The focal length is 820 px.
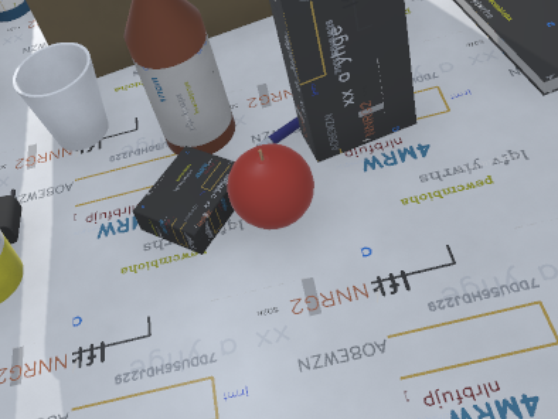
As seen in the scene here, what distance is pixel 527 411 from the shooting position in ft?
1.771

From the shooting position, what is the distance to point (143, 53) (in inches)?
25.52

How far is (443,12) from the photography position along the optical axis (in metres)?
0.803

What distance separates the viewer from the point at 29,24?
0.933 meters

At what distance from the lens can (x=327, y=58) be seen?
0.629 metres

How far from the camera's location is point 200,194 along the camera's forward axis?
672 millimetres

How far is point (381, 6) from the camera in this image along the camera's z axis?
2.007ft
